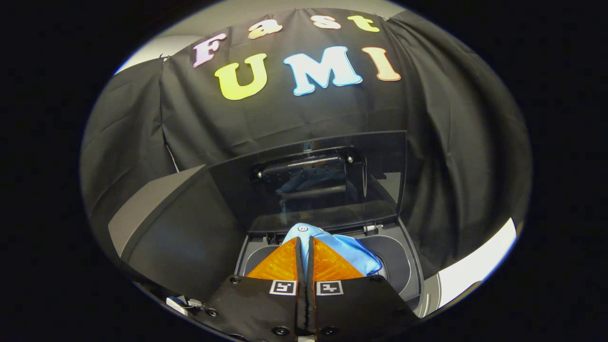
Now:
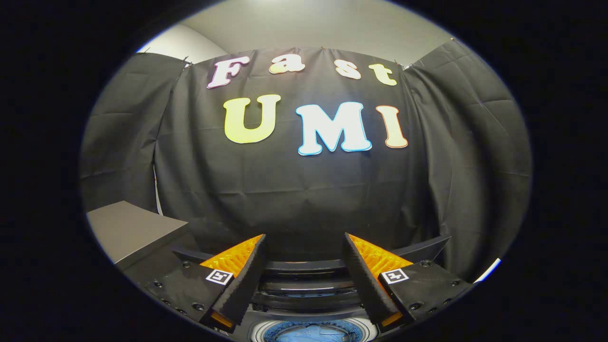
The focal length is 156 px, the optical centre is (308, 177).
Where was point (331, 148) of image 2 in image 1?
[324, 85]
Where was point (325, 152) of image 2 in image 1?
[318, 89]
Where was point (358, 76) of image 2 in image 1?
[338, 26]
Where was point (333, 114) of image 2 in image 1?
[319, 58]
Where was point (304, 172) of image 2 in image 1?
[302, 110]
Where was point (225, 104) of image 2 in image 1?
[216, 73]
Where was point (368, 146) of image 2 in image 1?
[359, 79]
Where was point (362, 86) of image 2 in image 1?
[343, 33]
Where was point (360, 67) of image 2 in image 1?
[339, 19]
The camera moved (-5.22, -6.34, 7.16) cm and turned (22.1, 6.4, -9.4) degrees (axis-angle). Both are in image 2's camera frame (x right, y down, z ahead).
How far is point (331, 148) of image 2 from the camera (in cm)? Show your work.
In image 1: (324, 85)
Lens distortion: too large to triangulate
Estimated depth ≈ 71.0 cm
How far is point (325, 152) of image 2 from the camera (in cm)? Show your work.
In image 1: (318, 89)
Lens distortion: too large to triangulate
Estimated depth ≈ 71.2 cm
